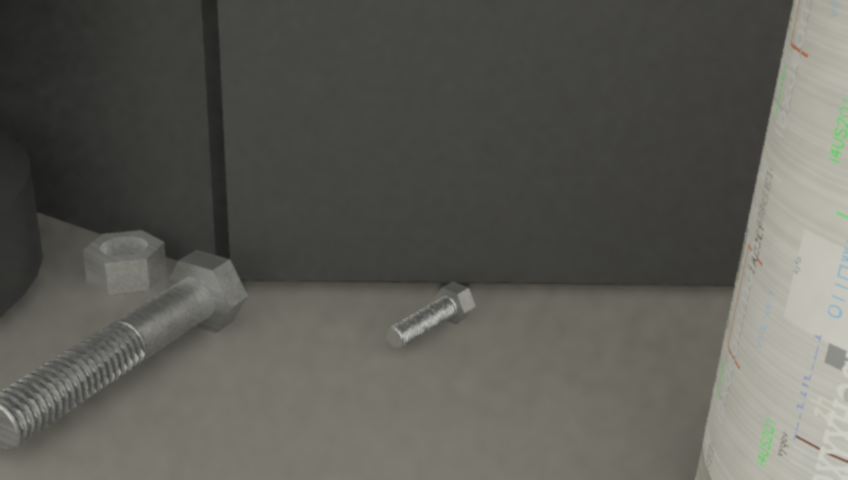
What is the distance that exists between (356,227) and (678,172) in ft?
0.298

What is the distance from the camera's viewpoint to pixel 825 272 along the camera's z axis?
0.489 feet

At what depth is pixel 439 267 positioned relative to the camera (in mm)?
276

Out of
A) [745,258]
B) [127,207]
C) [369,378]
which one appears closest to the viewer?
[745,258]

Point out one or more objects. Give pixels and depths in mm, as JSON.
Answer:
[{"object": "nut", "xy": [125, 269], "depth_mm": 267}]

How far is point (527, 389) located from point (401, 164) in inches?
2.76

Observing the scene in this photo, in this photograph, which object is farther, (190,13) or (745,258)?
(190,13)

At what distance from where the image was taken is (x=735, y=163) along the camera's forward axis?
0.877 ft

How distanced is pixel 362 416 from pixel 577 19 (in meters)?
0.114

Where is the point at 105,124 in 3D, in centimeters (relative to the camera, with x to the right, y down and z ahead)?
(-9.4, -3.4, 28.3)

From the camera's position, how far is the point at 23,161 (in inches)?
10.60

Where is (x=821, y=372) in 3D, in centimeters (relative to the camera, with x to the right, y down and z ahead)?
(6.3, 2.1, 15.4)

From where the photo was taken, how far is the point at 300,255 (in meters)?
0.272

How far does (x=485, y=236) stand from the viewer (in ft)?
0.894

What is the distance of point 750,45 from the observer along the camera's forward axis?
25.3cm

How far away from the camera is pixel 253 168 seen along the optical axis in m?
0.260

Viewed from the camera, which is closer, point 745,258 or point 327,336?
point 745,258

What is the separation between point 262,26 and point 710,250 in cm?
14.1
